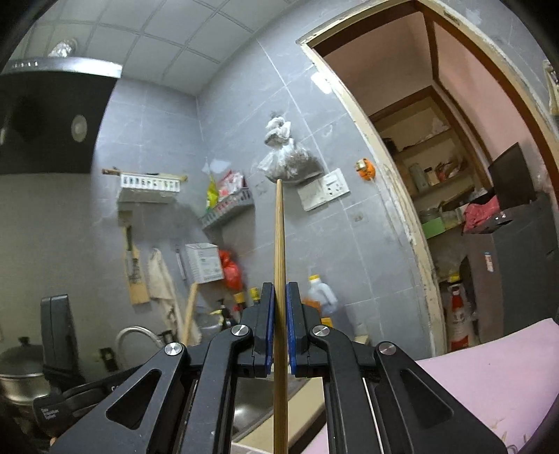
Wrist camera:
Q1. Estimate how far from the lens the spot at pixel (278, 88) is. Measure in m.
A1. 0.782 meters.

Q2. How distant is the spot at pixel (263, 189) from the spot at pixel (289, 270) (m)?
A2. 0.330 meters.

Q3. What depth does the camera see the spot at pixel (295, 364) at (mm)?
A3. 69 millimeters.

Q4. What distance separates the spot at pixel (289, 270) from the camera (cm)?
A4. 78.3 centimeters.

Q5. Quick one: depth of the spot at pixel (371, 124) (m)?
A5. 0.611 meters.

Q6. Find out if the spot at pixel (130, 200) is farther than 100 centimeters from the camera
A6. No.

